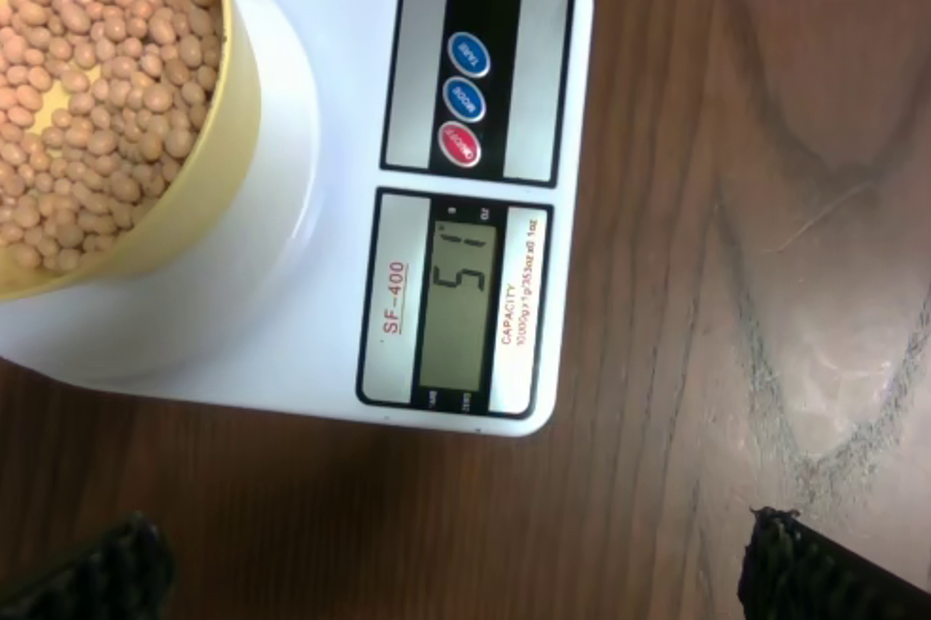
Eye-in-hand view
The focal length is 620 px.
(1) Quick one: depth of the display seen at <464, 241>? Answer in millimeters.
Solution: 196
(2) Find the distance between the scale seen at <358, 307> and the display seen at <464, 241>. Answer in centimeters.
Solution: 4.0
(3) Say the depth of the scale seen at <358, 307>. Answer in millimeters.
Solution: 194
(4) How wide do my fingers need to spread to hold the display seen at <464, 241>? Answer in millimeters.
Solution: 19
